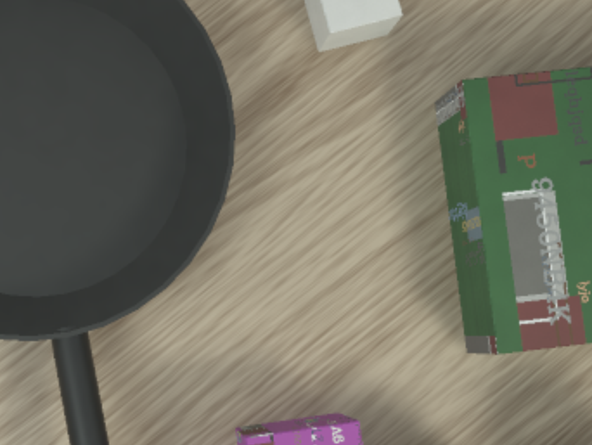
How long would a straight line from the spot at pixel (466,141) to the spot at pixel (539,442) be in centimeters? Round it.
Somewhere around 20 centimeters.

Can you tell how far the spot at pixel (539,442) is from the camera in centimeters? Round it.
Estimated at 71 centimeters.

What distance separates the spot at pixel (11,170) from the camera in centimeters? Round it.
It's roughly 68 centimeters from the lens.

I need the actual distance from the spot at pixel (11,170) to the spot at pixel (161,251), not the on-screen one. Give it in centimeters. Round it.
Around 11 centimeters, point to point.

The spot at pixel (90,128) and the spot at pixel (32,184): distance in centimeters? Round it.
roughly 5 centimeters

